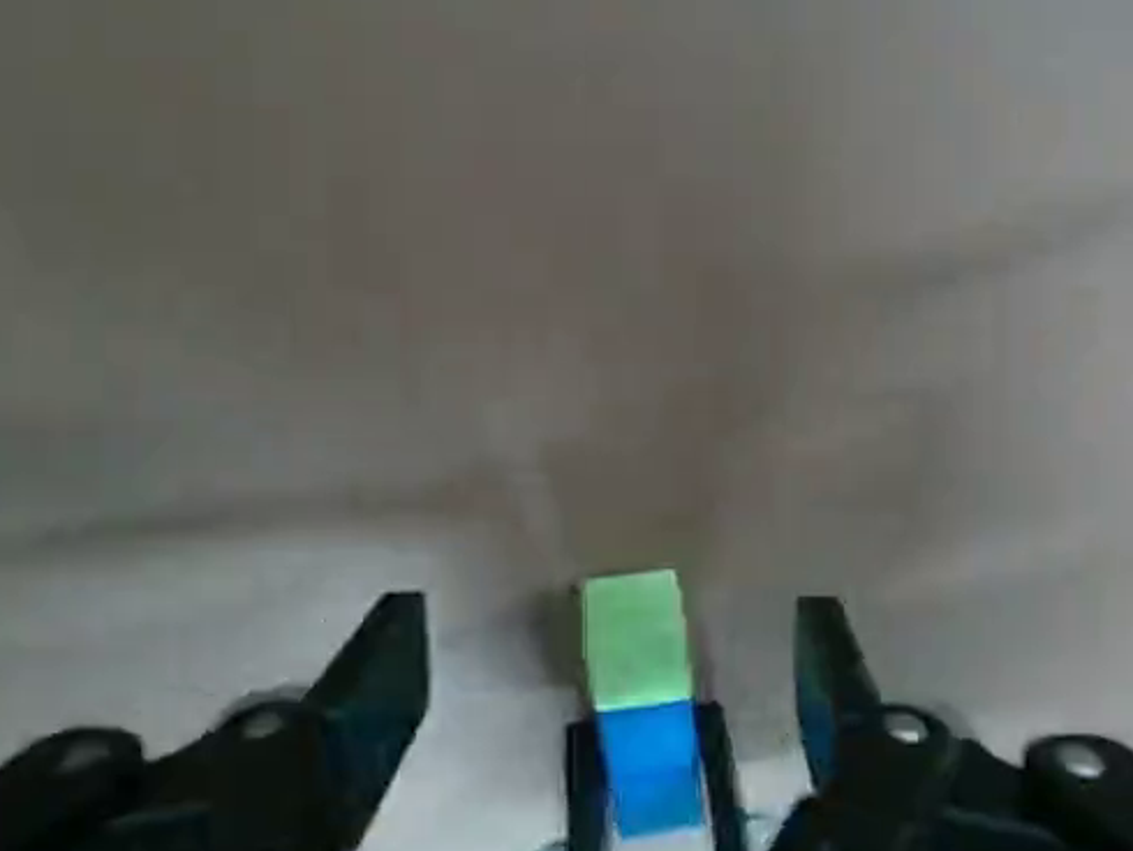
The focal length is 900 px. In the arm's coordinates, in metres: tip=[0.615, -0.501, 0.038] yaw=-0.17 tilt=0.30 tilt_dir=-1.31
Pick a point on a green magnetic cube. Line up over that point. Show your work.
Green magnetic cube: pixel (632, 637)
Where the gripper would land: (603, 513)
Error right in the picture ~ 0.004 m
Error up in the picture ~ -0.020 m
Picture right, in the arm's axes = (cos(yaw), sin(yaw)) = (cos(-0.17), sin(-0.17)) = (0.986, -0.169)
Picture up, in the arm's axes = (-sin(yaw), cos(yaw)) = (0.169, 0.986)
Move = error right * picture right + error up * picture up = 0.004 * (0.986, -0.169) + (-0.020) * (0.169, 0.986) = (0.001, -0.020) m
Goal = tip + move = (0.615, -0.501) + (0.001, -0.020) = (0.616, -0.521) m
Distance to move = sqrt(0.001**2 + (-0.020)**2) = 0.02002 m
Already lined up (within 0.02 m)? 0.02002 >= 0.02, so no
